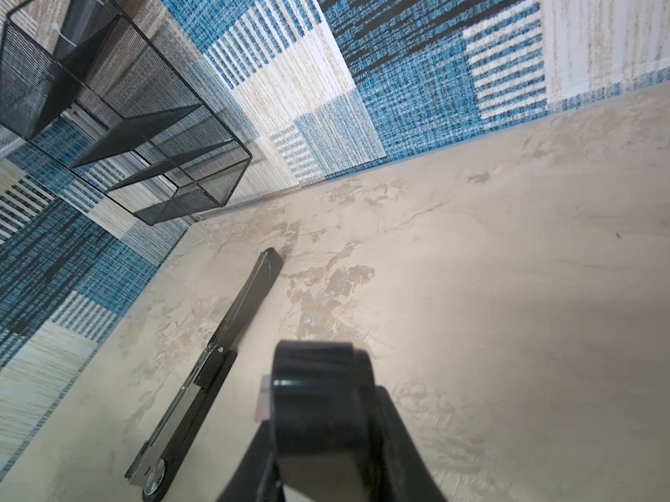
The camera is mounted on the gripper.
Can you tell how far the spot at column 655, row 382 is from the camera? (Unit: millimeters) That's 157 millimeters.
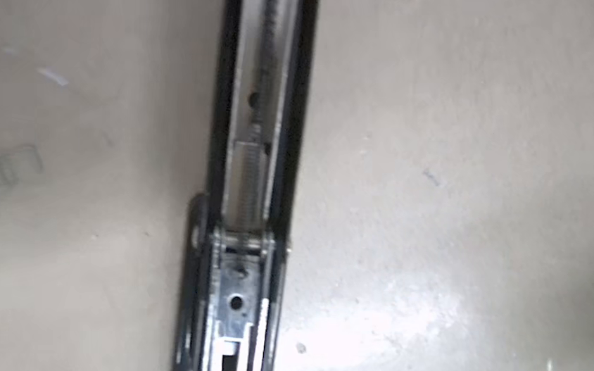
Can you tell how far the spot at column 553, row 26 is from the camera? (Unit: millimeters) That's 152 millimeters.
